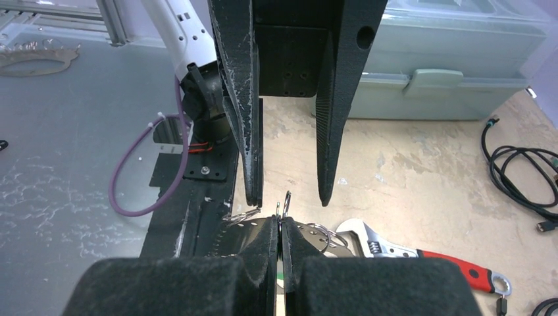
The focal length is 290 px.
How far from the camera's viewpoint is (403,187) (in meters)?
0.497

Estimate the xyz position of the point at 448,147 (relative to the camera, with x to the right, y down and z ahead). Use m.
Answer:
(0.329, -0.029, 0.569)

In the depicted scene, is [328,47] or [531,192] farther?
[531,192]

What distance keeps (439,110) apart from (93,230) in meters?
0.641

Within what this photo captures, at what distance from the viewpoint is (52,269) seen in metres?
0.354

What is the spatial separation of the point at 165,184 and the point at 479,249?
49.9cm

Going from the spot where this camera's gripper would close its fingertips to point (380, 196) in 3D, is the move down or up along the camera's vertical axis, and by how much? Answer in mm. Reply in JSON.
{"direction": "down", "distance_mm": 32}

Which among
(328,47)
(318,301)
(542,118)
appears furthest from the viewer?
(542,118)

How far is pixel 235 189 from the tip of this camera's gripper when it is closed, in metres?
0.319

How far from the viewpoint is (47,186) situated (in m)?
0.419

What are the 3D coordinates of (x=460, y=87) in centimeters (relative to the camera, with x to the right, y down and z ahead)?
(32.0, -13.6, 51.6)

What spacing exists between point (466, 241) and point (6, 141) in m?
0.750

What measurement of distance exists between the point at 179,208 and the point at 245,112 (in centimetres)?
33.6

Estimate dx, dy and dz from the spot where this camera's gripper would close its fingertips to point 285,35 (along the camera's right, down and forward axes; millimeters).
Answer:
(3, -94, 5)

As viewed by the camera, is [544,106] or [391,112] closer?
[391,112]

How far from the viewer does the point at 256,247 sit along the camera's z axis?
0.091m

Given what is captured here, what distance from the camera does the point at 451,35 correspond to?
449 mm

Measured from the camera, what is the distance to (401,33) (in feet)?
1.443

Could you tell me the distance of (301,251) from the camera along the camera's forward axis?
0.087 metres

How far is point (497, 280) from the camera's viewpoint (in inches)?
16.16

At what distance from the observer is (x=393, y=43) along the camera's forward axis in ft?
1.479

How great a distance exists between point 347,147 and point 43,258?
1.594 ft

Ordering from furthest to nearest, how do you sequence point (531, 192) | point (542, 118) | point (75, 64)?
1. point (542, 118)
2. point (75, 64)
3. point (531, 192)

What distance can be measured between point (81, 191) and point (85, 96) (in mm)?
217

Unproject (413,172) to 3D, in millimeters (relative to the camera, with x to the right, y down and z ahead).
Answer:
(236, 19, 519)

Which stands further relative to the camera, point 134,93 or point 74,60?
point 74,60

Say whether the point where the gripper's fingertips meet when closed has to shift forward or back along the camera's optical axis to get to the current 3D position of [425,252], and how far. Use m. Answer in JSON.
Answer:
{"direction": "forward", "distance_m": 0.264}
